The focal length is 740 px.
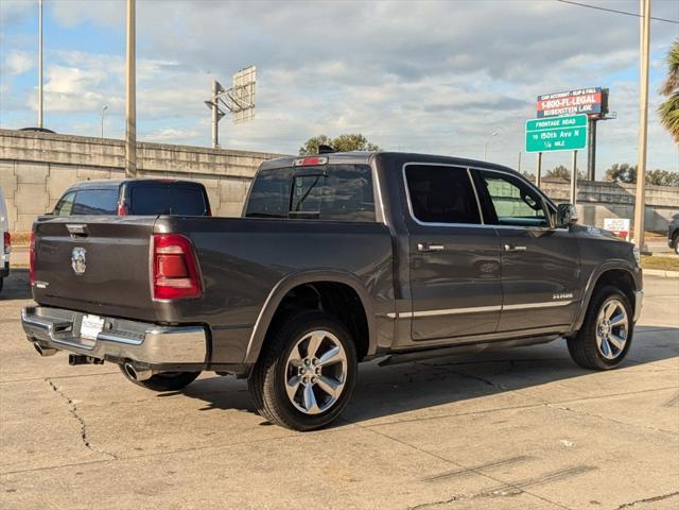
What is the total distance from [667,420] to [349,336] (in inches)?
101

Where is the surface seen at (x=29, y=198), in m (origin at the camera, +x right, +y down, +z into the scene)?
(-11.17, -2.04, 26.81)

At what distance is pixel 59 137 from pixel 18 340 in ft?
67.6

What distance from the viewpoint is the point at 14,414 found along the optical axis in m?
5.44

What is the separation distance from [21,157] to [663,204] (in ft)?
126

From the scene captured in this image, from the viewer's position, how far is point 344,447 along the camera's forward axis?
486 cm

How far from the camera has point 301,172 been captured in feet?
20.5

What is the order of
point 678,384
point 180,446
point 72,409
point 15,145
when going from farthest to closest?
point 15,145, point 678,384, point 72,409, point 180,446

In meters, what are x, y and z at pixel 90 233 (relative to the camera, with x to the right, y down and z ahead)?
(-1.67, -0.15, 5.00)

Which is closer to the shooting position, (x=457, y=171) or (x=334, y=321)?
(x=334, y=321)

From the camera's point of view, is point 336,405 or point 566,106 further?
point 566,106

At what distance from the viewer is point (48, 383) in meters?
6.49

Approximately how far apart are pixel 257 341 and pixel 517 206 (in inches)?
119

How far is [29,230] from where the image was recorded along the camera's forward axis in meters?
26.7

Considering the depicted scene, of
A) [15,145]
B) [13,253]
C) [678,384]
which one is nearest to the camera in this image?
[678,384]

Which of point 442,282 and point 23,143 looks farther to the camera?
point 23,143

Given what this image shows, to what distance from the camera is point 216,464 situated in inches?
175

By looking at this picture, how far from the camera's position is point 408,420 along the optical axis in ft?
18.2

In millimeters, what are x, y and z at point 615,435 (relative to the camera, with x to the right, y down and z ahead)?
(1956, 1273, 5273)

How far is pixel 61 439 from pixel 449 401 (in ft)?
9.94

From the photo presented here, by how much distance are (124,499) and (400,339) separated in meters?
2.46

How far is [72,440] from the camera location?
4.85m

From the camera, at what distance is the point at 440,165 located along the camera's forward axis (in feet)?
20.3
